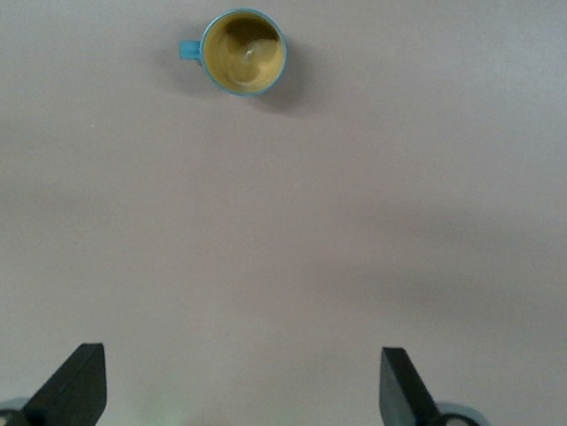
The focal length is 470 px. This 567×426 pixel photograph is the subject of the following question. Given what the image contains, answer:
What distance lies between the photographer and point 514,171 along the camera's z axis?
1.848 ft

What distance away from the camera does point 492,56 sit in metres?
0.52

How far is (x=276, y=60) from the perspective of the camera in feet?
1.69

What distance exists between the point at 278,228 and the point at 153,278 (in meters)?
0.17

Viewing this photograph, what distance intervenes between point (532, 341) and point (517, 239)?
0.490 ft

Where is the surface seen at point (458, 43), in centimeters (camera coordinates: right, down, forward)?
(19.7, -19.1, 51.8)

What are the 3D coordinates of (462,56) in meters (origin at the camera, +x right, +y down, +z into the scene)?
(0.203, -0.177, 0.522)

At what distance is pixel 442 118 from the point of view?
544mm

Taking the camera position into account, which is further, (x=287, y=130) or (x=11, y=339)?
(x=11, y=339)

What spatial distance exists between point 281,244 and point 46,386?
0.47 metres

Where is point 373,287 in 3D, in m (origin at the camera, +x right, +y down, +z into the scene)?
(0.116, 0.094, 0.611)

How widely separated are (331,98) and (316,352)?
0.34 meters

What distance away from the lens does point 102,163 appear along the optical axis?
0.56m

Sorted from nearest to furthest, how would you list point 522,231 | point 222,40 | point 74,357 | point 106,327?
point 74,357 < point 222,40 < point 522,231 < point 106,327

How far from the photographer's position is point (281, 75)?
1.734 ft

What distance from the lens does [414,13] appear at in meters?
0.51

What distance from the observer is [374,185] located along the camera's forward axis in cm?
56.9

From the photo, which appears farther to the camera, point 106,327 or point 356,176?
point 106,327

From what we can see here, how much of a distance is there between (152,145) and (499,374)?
550 mm

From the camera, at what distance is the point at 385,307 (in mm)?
620

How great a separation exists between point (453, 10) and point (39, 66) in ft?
1.56

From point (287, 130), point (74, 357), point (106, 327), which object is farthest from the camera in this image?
point (106, 327)

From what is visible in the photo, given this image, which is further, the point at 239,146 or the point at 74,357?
the point at 239,146
